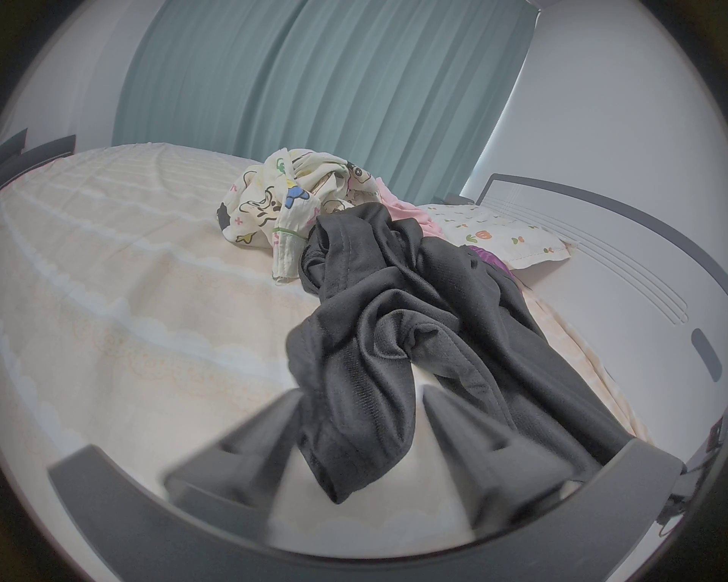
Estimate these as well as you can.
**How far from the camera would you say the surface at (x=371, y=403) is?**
9.2 cm

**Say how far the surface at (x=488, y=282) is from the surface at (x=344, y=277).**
11.7 cm

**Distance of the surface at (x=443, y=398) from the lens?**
8.7 cm

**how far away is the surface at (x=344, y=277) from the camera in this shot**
12.8 cm

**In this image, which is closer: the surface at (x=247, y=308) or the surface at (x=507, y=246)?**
the surface at (x=247, y=308)

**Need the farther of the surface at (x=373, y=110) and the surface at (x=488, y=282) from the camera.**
the surface at (x=373, y=110)

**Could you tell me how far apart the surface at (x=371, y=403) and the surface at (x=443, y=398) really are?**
3.7 cm

